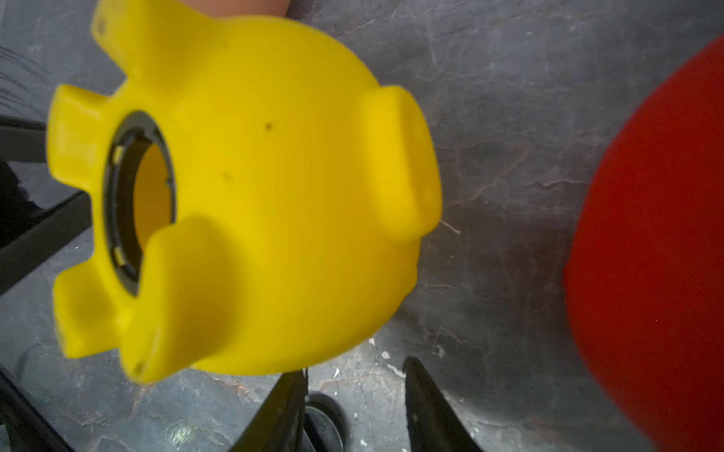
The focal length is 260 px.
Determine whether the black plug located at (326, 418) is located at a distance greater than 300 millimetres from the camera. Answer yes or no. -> no
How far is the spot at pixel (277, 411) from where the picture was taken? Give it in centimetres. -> 6.8 centimetres
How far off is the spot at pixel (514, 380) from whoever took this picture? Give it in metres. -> 0.117 metres
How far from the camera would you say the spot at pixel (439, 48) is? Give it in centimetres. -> 13.7 centimetres
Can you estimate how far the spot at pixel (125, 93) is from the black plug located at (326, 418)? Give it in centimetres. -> 15.8 centimetres
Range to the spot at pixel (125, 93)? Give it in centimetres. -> 6.8 centimetres
